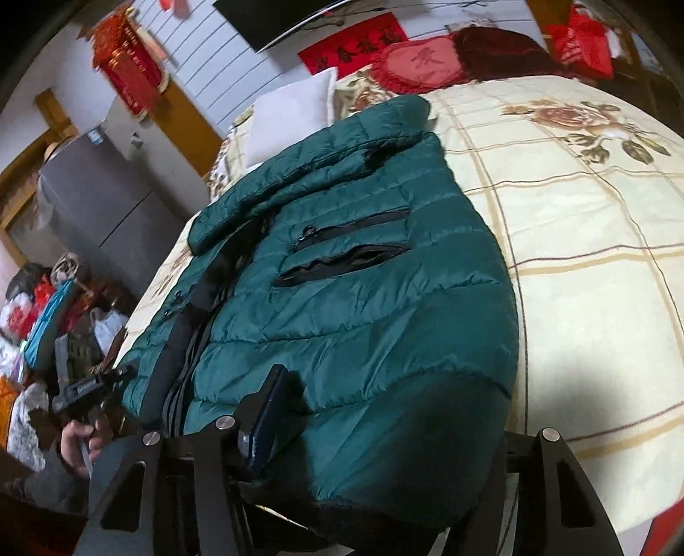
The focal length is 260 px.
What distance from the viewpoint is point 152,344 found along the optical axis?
0.258m

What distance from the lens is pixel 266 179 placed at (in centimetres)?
31.9

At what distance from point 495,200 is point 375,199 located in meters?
0.099

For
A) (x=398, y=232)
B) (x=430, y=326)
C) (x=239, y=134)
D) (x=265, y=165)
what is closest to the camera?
(x=430, y=326)

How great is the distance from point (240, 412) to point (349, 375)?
0.154 feet

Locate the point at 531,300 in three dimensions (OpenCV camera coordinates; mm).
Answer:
(97, -2, 112)

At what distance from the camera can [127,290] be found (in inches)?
43.99

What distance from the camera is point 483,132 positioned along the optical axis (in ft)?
0.829

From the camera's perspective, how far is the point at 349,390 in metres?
0.104

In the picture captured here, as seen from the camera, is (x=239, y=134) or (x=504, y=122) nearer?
(x=504, y=122)

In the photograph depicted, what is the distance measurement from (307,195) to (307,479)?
0.290m

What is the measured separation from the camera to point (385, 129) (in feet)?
0.847

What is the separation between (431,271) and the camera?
0.396 feet

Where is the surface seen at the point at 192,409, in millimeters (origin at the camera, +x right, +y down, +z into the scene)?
(-106, 74, 153)

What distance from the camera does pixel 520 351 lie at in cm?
10.2

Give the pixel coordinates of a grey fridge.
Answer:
[107, 213]

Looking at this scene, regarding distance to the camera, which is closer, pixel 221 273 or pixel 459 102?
pixel 221 273

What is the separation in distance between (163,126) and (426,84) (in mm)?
1552
